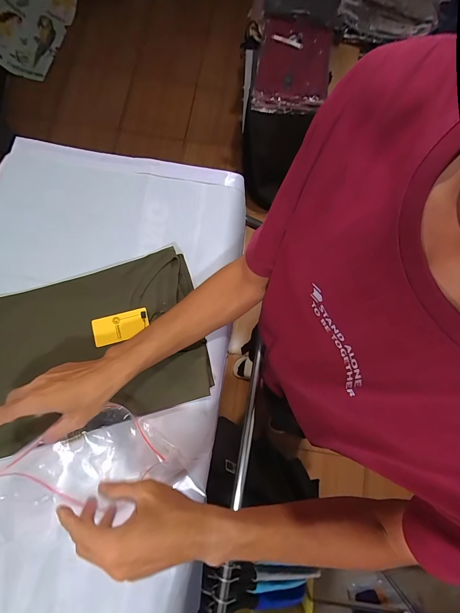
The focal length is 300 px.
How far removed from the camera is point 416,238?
18.9 centimetres

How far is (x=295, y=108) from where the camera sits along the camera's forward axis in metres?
1.16

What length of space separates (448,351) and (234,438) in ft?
4.19

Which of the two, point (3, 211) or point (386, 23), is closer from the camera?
point (3, 211)

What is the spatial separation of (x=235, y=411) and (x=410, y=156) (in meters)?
1.33

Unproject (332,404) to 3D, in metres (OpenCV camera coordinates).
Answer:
(0.120, 0.116, 0.344)

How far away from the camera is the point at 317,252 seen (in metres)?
0.27

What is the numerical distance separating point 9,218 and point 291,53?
46.40 inches

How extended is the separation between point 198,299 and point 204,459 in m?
0.26

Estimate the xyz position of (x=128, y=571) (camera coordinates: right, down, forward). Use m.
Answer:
(-0.099, 0.257, 0.285)

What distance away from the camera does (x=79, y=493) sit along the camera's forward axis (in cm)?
43.4

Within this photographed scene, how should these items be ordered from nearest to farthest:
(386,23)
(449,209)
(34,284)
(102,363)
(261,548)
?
(449,209) → (261,548) → (102,363) → (34,284) → (386,23)

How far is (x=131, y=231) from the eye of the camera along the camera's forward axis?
20.77 inches

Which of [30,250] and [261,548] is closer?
[261,548]

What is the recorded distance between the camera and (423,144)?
191mm

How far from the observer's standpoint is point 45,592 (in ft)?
1.35

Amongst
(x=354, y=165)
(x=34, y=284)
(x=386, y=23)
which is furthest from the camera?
(x=386, y=23)

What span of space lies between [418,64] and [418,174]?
0.266ft

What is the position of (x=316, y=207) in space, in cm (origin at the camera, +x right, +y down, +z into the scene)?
(7.8, -8.9, 26.6)

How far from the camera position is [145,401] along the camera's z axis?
461 mm

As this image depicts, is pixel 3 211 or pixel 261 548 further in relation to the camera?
pixel 3 211

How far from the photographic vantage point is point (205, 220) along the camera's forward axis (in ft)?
1.75

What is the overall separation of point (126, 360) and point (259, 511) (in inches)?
9.55
